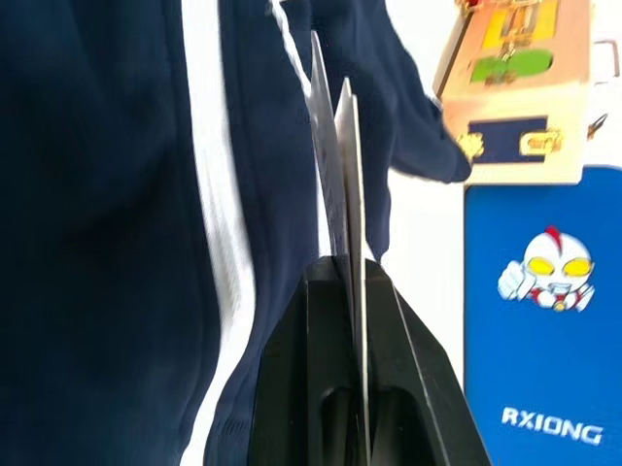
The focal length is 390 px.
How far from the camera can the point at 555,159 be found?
1.353 feet

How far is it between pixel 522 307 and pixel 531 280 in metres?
0.037

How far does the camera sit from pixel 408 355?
0.207ft

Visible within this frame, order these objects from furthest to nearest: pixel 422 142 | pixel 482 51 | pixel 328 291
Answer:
pixel 482 51 → pixel 422 142 → pixel 328 291

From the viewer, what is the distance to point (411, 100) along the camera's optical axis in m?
0.337

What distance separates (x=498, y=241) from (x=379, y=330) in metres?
0.501

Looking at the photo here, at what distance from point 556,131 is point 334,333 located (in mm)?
428

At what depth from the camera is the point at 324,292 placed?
73 millimetres

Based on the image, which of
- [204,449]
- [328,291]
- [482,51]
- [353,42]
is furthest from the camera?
[482,51]

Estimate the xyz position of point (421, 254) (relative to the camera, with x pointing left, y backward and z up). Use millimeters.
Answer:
(-120, -402, -22)

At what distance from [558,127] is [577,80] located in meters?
0.046

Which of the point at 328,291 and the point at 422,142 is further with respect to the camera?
the point at 422,142

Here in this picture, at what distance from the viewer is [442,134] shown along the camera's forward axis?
1.167 feet

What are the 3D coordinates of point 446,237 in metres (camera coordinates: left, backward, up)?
(-0.174, -0.477, -0.005)

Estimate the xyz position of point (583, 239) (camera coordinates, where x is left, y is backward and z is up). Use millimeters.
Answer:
(-329, -451, -7)

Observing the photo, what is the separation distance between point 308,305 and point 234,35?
116mm

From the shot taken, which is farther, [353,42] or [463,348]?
[463,348]

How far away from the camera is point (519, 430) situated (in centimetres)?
49.1

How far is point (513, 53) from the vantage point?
41.6cm

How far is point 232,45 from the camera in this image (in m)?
0.141

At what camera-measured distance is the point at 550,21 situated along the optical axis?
431 mm

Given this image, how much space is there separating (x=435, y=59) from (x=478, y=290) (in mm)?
303

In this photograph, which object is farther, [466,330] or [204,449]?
[466,330]
